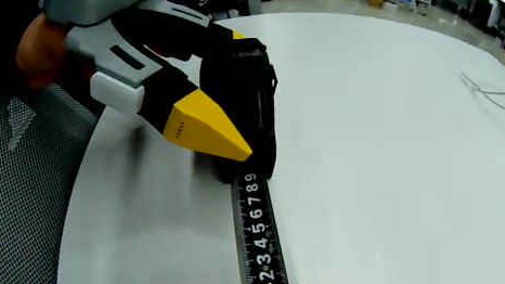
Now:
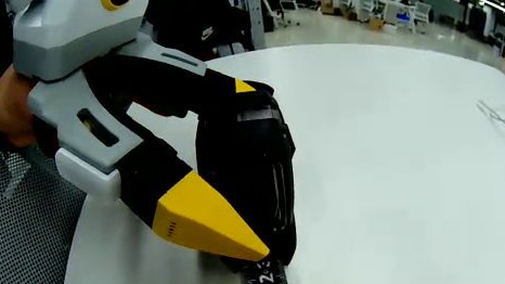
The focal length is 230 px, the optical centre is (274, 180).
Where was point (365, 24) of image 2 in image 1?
[365, 0]
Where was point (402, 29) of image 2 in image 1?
[403, 9]
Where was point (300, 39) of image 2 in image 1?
[297, 9]
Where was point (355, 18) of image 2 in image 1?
out of view
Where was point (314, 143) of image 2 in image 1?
[302, 93]
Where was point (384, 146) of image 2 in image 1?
[365, 99]
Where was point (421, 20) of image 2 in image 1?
[423, 1]
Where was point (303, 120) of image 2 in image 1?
[294, 75]
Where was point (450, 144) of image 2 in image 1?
[428, 105]
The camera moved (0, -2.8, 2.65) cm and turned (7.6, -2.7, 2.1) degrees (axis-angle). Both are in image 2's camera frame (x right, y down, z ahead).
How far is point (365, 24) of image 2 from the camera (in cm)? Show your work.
Match in image 1: (365, 0)
Lens distortion: too large to triangulate
Depth ≈ 310.2 cm
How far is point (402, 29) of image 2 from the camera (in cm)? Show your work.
Match in image 1: (403, 9)
Lens distortion: too large to triangulate
Depth ≈ 304.5 cm
